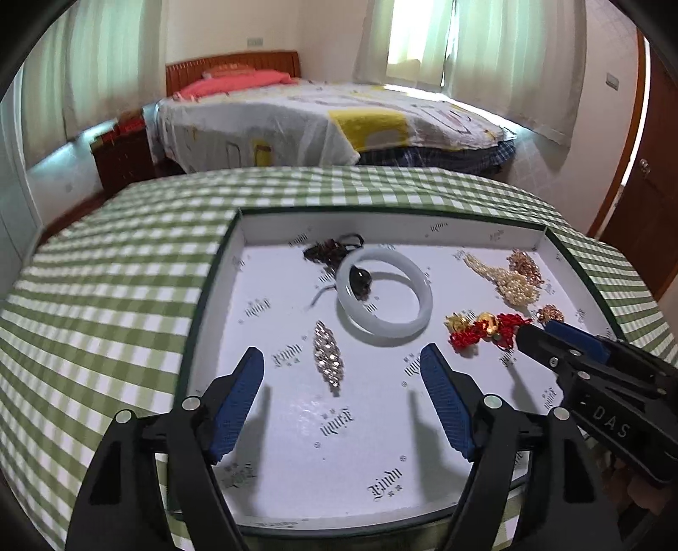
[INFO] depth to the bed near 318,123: 0.41 m
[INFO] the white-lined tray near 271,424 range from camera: 0.12 m
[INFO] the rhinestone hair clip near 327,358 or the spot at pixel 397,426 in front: the spot at pixel 397,426
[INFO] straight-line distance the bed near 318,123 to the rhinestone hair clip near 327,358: 0.43 m
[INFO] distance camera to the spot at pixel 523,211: 0.37 m
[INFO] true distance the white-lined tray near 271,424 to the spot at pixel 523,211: 0.48 m
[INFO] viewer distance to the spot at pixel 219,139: 0.68 m
